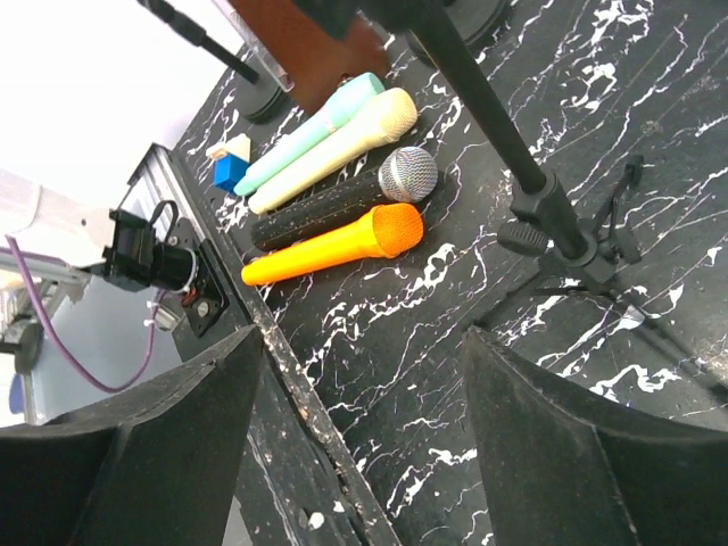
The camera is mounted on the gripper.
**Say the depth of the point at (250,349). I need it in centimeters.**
13.2 centimeters.

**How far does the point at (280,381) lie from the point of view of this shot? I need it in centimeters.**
49.2 centimeters.

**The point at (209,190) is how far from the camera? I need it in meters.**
0.662 meters.

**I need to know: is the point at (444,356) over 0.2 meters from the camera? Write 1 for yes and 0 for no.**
1

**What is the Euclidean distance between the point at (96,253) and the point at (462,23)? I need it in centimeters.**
45.0 centimeters.

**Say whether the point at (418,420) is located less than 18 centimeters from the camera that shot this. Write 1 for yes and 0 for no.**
0

